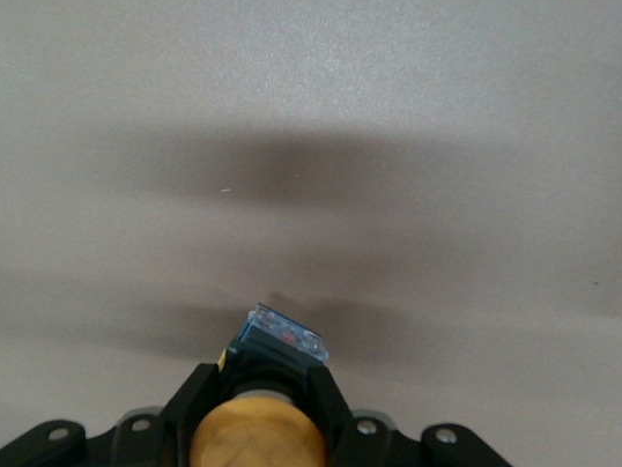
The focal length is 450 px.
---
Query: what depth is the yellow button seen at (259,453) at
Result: About 12.5 centimeters.
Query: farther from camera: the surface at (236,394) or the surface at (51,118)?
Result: The surface at (51,118).
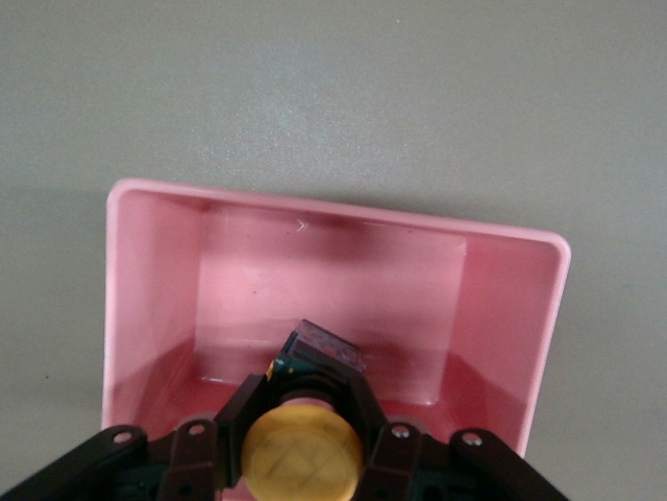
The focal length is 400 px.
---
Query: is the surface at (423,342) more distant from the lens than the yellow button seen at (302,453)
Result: Yep.
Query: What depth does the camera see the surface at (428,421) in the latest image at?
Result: About 20.3 centimeters.
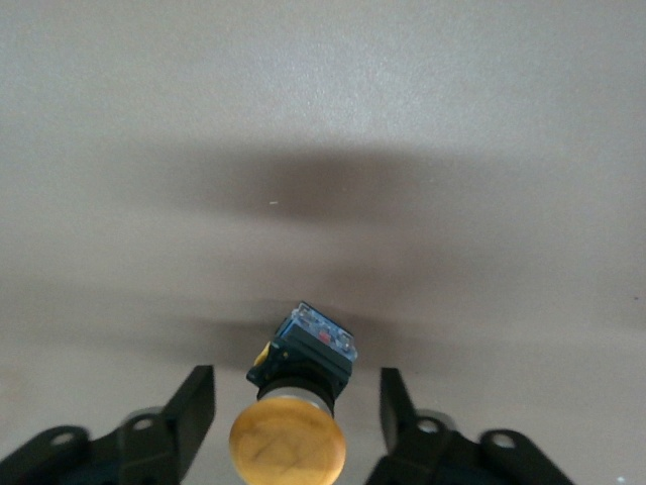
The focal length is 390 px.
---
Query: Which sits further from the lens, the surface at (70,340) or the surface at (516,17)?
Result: The surface at (70,340).
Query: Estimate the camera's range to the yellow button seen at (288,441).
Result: About 12.4 centimeters.
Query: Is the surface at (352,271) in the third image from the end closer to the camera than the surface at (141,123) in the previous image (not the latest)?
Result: Nope.
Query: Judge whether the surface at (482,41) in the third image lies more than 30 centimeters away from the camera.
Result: Nope.
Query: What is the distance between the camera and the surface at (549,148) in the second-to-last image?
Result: About 19.3 centimeters.
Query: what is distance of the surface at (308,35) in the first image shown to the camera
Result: About 18.8 centimeters.
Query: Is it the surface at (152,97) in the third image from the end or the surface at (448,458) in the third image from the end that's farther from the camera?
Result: The surface at (152,97) in the third image from the end.
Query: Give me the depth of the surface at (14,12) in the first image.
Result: About 18.8 centimeters.
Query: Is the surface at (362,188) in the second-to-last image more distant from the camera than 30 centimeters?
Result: Nope.
